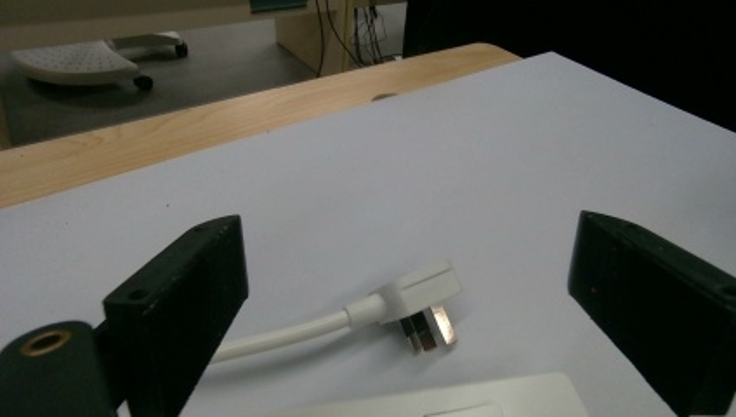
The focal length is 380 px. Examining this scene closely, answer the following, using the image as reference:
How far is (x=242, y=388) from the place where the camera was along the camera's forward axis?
6.19 inches

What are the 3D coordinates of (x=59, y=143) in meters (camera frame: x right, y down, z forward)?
(-0.239, -0.051, 0.290)

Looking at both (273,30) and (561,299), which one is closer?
(561,299)

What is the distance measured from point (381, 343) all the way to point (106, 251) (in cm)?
15.2

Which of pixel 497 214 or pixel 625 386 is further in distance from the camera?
pixel 497 214

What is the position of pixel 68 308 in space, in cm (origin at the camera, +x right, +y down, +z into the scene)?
(-14.0, 4.6, 17.4)

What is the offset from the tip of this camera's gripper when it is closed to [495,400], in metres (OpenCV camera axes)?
(0.038, 0.064, 0.026)

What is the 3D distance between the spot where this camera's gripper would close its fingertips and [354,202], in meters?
0.13

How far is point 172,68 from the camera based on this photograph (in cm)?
165.0

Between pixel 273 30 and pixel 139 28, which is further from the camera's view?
pixel 273 30

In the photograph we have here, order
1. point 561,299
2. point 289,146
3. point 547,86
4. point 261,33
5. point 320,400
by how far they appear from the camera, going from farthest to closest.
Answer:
point 261,33, point 547,86, point 289,146, point 561,299, point 320,400

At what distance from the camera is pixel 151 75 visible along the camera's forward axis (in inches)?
62.69

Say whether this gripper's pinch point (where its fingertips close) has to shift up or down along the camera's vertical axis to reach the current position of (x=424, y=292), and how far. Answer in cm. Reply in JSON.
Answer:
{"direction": "down", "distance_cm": 2.9}

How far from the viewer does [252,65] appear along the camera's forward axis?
175.5 cm

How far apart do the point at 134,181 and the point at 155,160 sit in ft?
0.18

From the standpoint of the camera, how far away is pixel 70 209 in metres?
0.22

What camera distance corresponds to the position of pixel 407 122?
1.062 feet

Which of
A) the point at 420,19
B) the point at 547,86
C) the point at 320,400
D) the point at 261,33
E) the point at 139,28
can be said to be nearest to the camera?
the point at 320,400

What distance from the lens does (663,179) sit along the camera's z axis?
0.987 feet

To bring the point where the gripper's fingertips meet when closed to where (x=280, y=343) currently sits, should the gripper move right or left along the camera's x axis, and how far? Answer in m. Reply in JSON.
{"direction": "left", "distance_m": 0.045}

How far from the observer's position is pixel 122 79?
1418 mm

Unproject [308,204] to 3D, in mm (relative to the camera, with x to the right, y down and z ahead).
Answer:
(-38, -3, 240)

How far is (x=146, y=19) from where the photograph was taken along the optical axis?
1.11 metres

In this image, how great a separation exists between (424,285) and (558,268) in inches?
4.17

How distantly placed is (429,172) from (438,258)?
0.261 ft

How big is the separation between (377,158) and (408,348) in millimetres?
147

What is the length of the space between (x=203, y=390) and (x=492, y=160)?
244 mm
